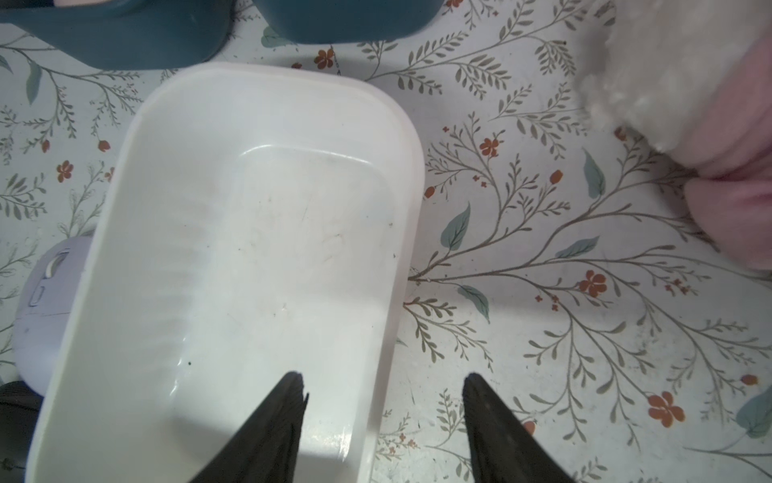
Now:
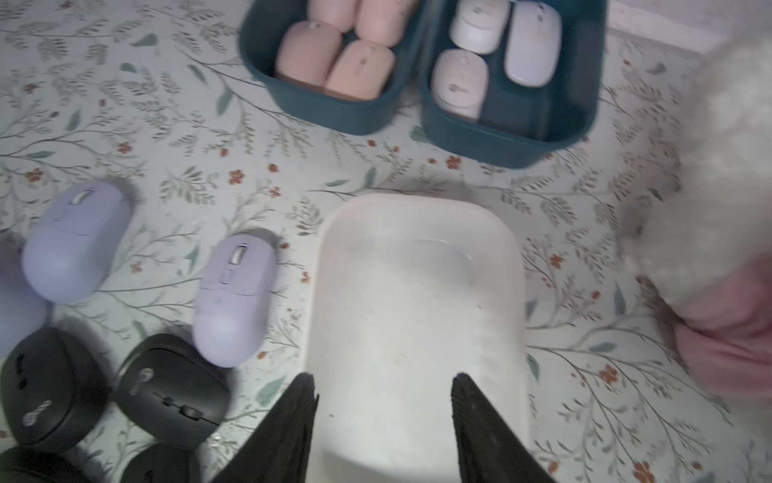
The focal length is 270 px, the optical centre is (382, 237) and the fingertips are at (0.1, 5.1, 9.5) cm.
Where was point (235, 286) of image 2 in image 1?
[45, 306]
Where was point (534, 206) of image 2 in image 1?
[446, 81]
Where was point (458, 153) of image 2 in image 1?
[328, 41]
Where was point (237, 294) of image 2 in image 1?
[49, 315]
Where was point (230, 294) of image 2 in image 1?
[41, 318]
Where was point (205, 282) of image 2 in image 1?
[19, 311]
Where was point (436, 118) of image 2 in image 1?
out of view
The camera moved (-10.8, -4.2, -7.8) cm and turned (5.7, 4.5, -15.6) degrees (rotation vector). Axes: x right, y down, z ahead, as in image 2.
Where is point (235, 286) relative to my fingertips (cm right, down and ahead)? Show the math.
Match in image 1: (45, 306)
Lens distortion: small
With the camera's turn undone = (45, 306) rotated by (-5.7, -4.5, 15.6) degrees = (-32, 235)
Disparity in x = -32 - 235 = -267 px
Pixels from centre = -32 - 382 = -414 px
Depth = (focal length * move right - pixels from centre * move ahead) / disparity = (270 * (-10.8) - (-414) * (-7.8)) / (-267) = (-2916 - 3229.2) / (-267) = -6145.2 / (-267) = 23.0 cm
Right of the camera ~ -12.6 cm
Down from the camera ~ 3.9 cm
From the fingertips = (right, down, depth) - fingertips = (-12.6, 3.9, 23.0) - (0.1, 5.1, 9.5) = (-12.7, -1.2, 13.5) cm
Between the fingers? no
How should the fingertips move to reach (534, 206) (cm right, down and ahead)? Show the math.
Match in image 1: (446, 81)
Lens distortion: small
With the camera's turn undone = (446, 81) rotated by (-5.7, -4.5, 15.6) degrees = (455, 136)
Disparity in x = 455 - 534 = -79 px
Pixels from centre = 455 - 382 = 73 px
Depth = (focal length * move right - pixels from centre * move ahead) / disparity = (270 * (-10.8) - 73 * (-7.8)) / (-79) = (-2916 - (-569.4)) / (-79) = -2346.6 / (-79) = 29.7 cm
Right of the camera ~ 16.7 cm
Down from the camera ~ -3.1 cm
From the fingertips = (right, down, depth) - fingertips = (16.7, -3.1, 29.7) - (0.1, 5.1, 9.5) = (16.6, -8.2, 20.2) cm
Between the fingers? no
